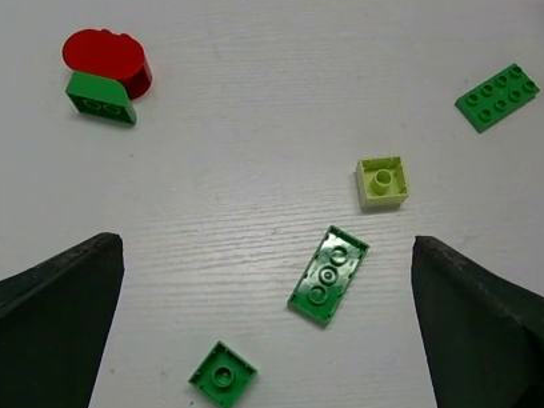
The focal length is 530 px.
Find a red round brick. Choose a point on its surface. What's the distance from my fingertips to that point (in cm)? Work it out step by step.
Where the fingertips would meet: at (264, 246), depth ≈ 14.9 cm
Red round brick: at (99, 52), depth ≈ 39.6 cm
Forward = object depth − fingertip depth = 39.6 − 14.9 = 24.7 cm
Right of the fingertips ≈ -13.4 cm
Down from the fingertips ≈ -11.9 cm
Straight-line distance = √(forward² + right² + down²) = √(24.7² + (-13.4)² + (-11.9)²) = 30.5 cm
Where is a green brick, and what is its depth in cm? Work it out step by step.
Pixel: (336, 262)
Opposite edges: (306, 315), (350, 235)
Size in pixels = √((350 − 306)² + (315 − 235)²) = 91 px
Physical size ≈ 6.6 cm
Distance from the camera = focal length × physical size / size in pixels = 530 × 6.6 / 91 = 38.4 cm
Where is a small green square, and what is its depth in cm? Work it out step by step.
Pixel: (223, 375)
Opposite edges: (206, 398), (238, 356)
Size in pixels = √((238 − 206)² + (398 − 356)²) = 53 px
Physical size ≈ 3.2 cm
Distance from the camera = focal length × physical size / size in pixels = 530 × 3.2 / 53 = 32.0 cm
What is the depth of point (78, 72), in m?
0.389
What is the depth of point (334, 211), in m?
0.393
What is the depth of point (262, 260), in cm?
37.8
